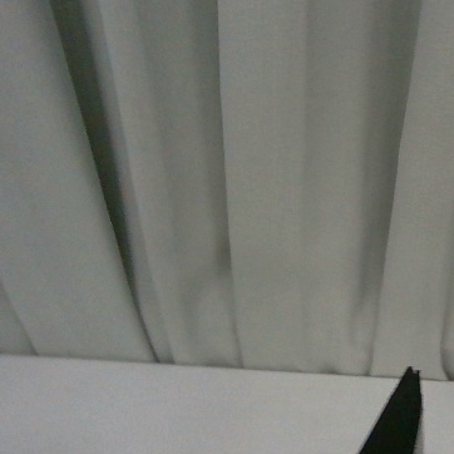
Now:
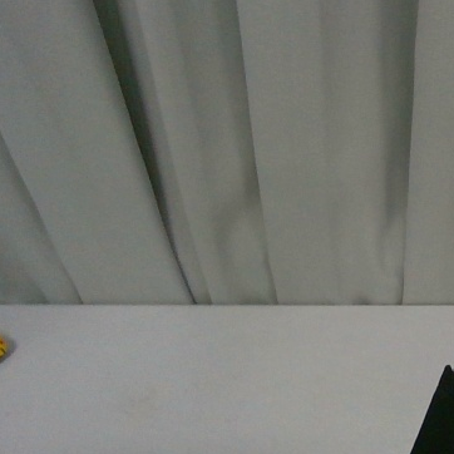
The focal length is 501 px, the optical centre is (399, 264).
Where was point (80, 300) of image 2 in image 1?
[34, 352]
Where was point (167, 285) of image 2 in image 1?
[128, 342]
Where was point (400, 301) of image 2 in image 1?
[368, 373]
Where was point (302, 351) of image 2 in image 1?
[264, 426]
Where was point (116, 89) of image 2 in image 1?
[86, 157]
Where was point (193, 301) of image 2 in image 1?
[155, 359]
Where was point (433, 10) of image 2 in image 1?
[420, 116]
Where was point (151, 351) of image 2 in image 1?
[105, 417]
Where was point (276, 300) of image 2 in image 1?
[242, 364]
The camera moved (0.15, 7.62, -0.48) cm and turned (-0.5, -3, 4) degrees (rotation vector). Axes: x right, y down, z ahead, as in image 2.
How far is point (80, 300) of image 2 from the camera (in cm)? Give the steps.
Same point in image 1: (34, 352)
Lens distortion: too large to triangulate
Depth by eye ≈ 58.1 cm
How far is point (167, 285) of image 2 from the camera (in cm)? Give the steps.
Same point in image 1: (128, 342)
Lens distortion: small
Corrected for the turn = (128, 342) rotated by (0.5, 3, -4) degrees = (167, 353)
Shift in y = 353 − 285 = 68 px
Pixels from centre = 353 − 264 = 89 px
Depth = (focal length × move down − pixels from centre × move ahead) ÷ shift = (501 × 7.62 − 89 × (-0.48)) ÷ 68 = (3817.62 − (-42.72)) ÷ 68 = 3860.34 ÷ 68 = 56.8 cm
